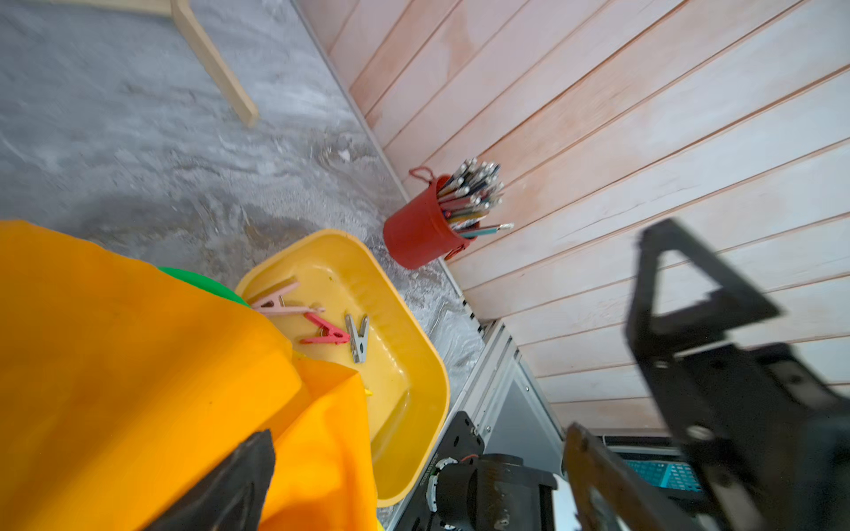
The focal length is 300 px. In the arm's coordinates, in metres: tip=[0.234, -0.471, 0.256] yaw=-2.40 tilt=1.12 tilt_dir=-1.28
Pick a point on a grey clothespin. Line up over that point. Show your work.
Grey clothespin: pixel (357, 339)
Going straight down, the gripper lands at: (287, 439)
Error right in the picture ≈ 0.106 m
Error up in the picture ≈ 0.097 m
Picture right, in the arm's axes = (cos(yaw), sin(yaw)) = (cos(-2.40), sin(-2.40)) = (-0.737, -0.675)
Picture up, in the arm's axes = (-sin(yaw), cos(yaw)) = (0.675, -0.737)
Move = error right * picture right + error up * picture up = 0.106 * (-0.737, -0.675) + 0.097 * (0.675, -0.737) = (-0.013, -0.143) m
New position = tip + move = (0.234, -0.471) + (-0.013, -0.143) = (0.221, -0.614) m
Distance to move = sqrt((-0.013)^2 + (-0.143)^2) = 0.144 m
Already lined up (within 0.02 m)? 0.144 >= 0.02, so no
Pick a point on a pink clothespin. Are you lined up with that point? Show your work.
Pink clothespin: pixel (276, 301)
Going straight down, the gripper lands at: (287, 439)
Error right in the picture ≈ 0.010 m (measured parallel to the ground, though from here the point appears left of the landing spot)
Error up in the picture ≈ 0.116 m
Picture right, in the arm's axes = (cos(yaw), sin(yaw)) = (cos(-2.40), sin(-2.40)) = (-0.737, -0.675)
Picture up, in the arm's axes = (-sin(yaw), cos(yaw)) = (0.675, -0.737)
Move = error right * picture right + error up * picture up = 0.010 * (-0.737, -0.675) + 0.116 * (0.675, -0.737) = (0.071, -0.092) m
New position = tip + move = (0.234, -0.471) + (0.071, -0.092) = (0.305, -0.563) m
Distance to move = sqrt(0.071^2 + (-0.092)^2) = 0.116 m
Lined up (within 0.02 m)? 0.116 >= 0.02, so no
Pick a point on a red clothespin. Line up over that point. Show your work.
Red clothespin: pixel (324, 334)
Going straight down, the gripper lands at: (287, 439)
Error right in the picture ≈ 0.068 m
Error up in the picture ≈ 0.096 m
Picture right, in the arm's axes = (cos(yaw), sin(yaw)) = (cos(-2.40), sin(-2.40)) = (-0.737, -0.675)
Picture up, in the arm's axes = (-sin(yaw), cos(yaw)) = (0.675, -0.737)
Move = error right * picture right + error up * picture up = 0.068 * (-0.737, -0.675) + 0.096 * (0.675, -0.737) = (0.015, -0.117) m
New position = tip + move = (0.234, -0.471) + (0.015, -0.117) = (0.249, -0.588) m
Distance to move = sqrt(0.015^2 + (-0.117)^2) = 0.118 m
Already lined up (within 0.02 m)? 0.118 >= 0.02, so no
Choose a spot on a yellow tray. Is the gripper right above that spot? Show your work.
Yellow tray: pixel (429, 368)
Going straight down, the gripper lands at: (287, 439)
Error right in the picture ≈ 0.192 m
Error up in the picture ≈ 0.071 m
Picture right, in the arm's axes = (cos(yaw), sin(yaw)) = (cos(-2.40), sin(-2.40)) = (-0.737, -0.675)
Picture up, in the arm's axes = (-sin(yaw), cos(yaw)) = (0.675, -0.737)
Move = error right * picture right + error up * picture up = 0.192 * (-0.737, -0.675) + 0.071 * (0.675, -0.737) = (-0.094, -0.182) m
New position = tip + move = (0.234, -0.471) + (-0.094, -0.182) = (0.140, -0.653) m
Distance to move = sqrt((-0.094)^2 + (-0.182)^2) = 0.205 m
Lined up (within 0.02 m)? 0.205 >= 0.02, so no
